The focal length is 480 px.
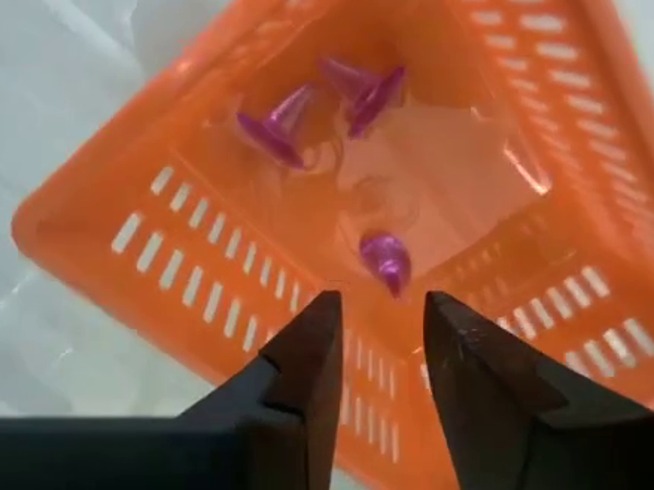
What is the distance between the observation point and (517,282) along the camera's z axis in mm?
180

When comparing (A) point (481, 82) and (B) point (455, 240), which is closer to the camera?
(A) point (481, 82)

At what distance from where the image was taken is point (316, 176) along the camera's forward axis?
15.2 cm

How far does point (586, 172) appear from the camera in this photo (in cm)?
13.3

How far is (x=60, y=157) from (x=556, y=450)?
14.9cm

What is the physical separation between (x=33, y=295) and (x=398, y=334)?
0.134m

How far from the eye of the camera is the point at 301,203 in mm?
157

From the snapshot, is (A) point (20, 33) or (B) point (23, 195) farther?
(B) point (23, 195)

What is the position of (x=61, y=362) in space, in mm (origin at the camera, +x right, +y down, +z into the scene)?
(-102, 45, 191)

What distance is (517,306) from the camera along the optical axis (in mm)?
180

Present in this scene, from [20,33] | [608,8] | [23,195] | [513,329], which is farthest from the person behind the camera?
[513,329]

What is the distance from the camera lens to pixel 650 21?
13.5 cm

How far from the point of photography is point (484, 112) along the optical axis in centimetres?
14.3

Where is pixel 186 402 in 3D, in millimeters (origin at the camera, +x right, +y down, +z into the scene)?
(-59, 67, 208)

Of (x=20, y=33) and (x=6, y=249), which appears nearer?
(x=20, y=33)

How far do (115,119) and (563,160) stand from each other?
121 mm

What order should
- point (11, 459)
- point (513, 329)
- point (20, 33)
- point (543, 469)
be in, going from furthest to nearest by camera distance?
point (513, 329)
point (20, 33)
point (543, 469)
point (11, 459)

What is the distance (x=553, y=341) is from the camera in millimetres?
164

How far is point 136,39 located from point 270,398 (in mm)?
110

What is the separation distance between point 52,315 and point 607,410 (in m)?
0.179

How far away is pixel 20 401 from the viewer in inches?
7.90

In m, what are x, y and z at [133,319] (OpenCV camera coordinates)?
(-0.043, 0.016, 0.109)

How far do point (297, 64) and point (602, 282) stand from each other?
0.411 feet
